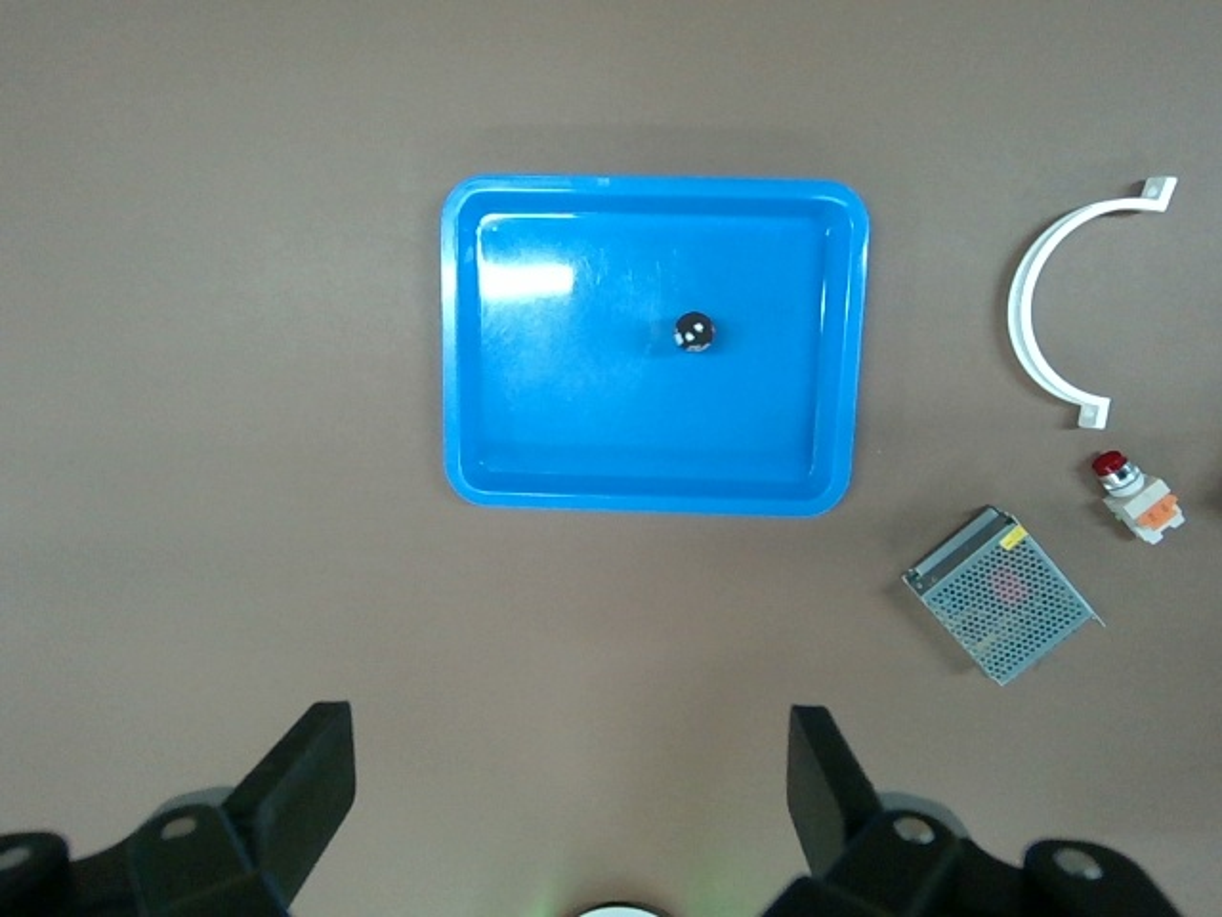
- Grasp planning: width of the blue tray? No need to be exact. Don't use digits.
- Thirteen inches.
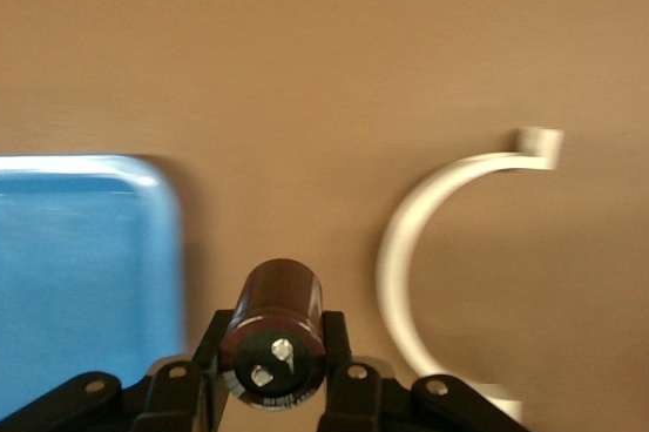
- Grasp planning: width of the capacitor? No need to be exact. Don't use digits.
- One inch.
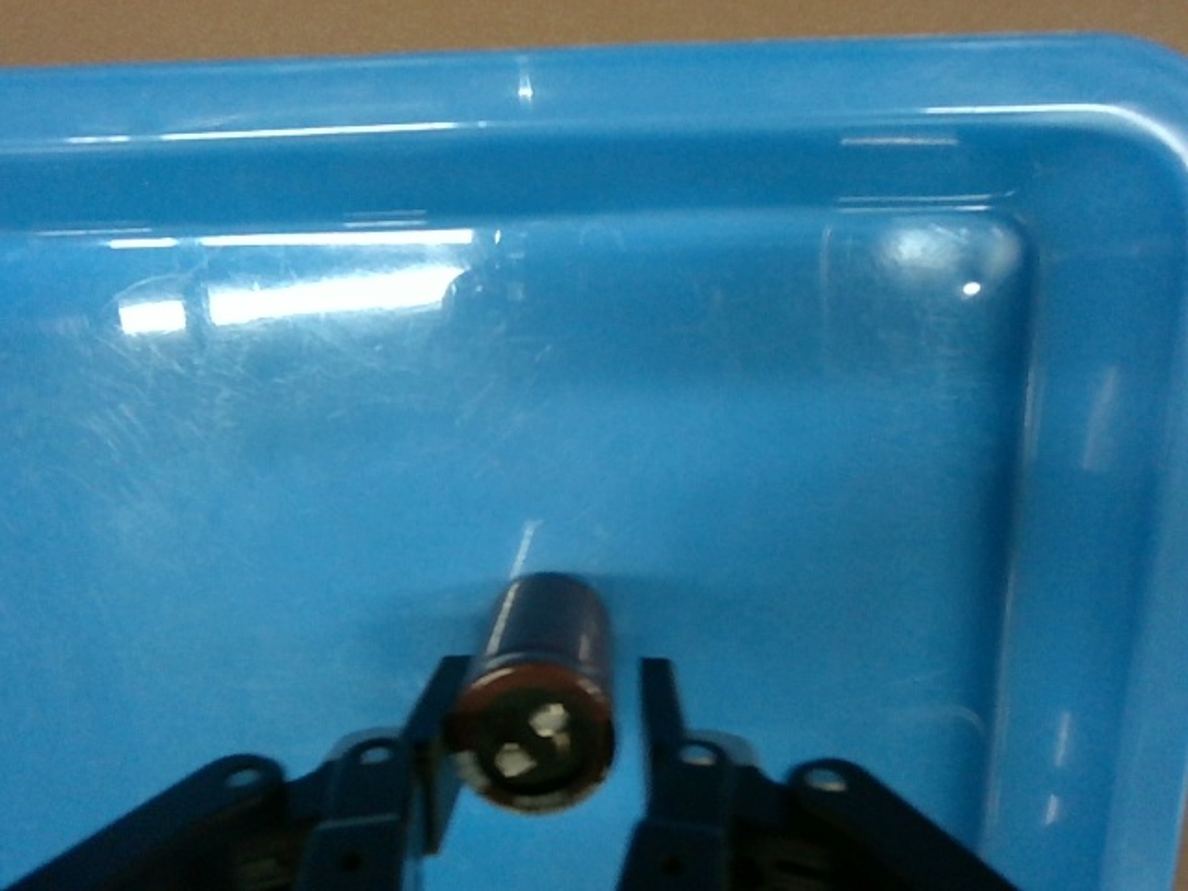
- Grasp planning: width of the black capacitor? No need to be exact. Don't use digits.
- One inch.
